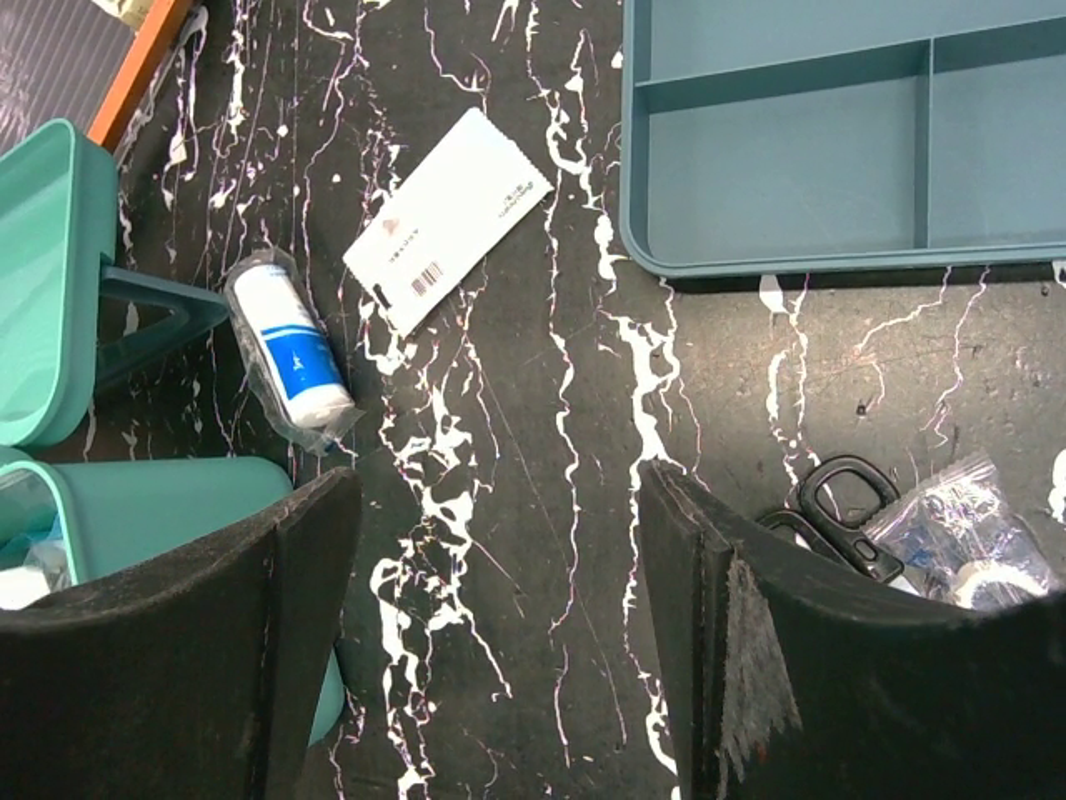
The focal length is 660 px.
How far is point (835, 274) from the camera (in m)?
0.254
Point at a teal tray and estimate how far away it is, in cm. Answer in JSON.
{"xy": [820, 134], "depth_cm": 25.5}
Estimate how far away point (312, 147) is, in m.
0.350
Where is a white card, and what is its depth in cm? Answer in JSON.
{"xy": [475, 184], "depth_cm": 30.9}
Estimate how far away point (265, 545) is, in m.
0.095
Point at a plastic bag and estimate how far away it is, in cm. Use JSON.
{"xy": [956, 532], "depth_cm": 22.1}
